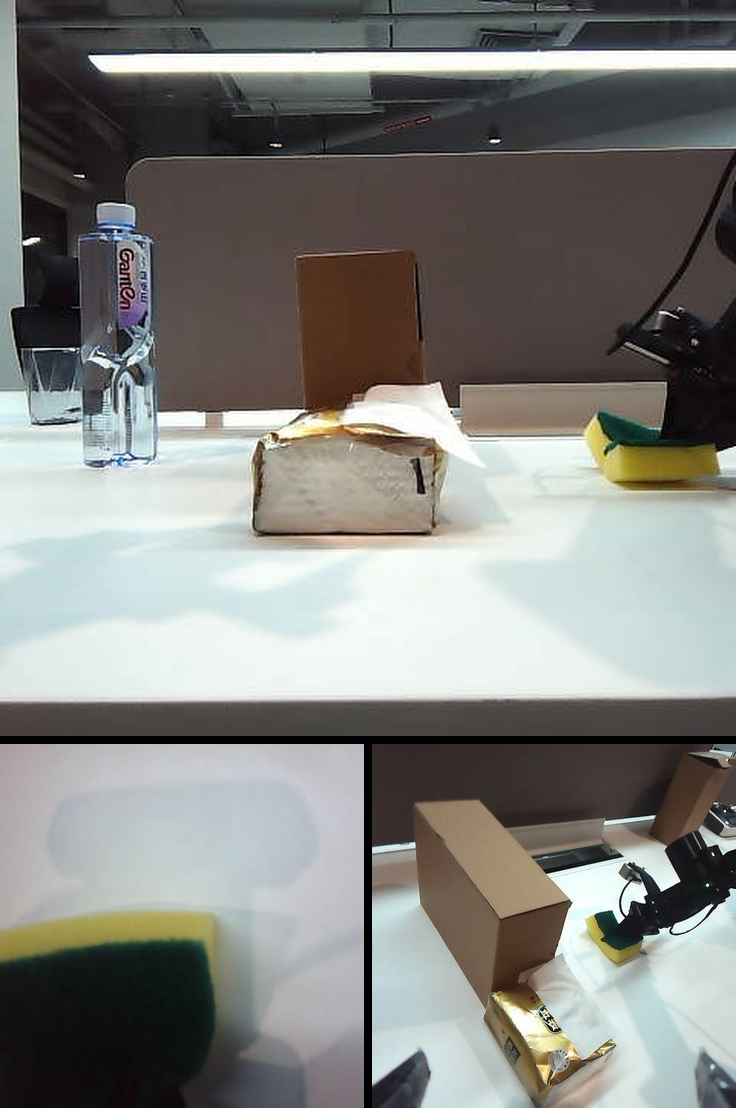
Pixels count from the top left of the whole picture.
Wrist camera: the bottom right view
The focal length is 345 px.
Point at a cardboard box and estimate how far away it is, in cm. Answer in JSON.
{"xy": [489, 894], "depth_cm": 36.5}
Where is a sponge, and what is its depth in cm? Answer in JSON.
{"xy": [611, 939], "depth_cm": 60.0}
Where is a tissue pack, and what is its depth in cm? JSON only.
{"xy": [546, 1043], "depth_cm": 38.3}
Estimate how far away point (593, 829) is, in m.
0.899
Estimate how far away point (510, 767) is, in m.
0.663
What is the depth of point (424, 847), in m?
0.466
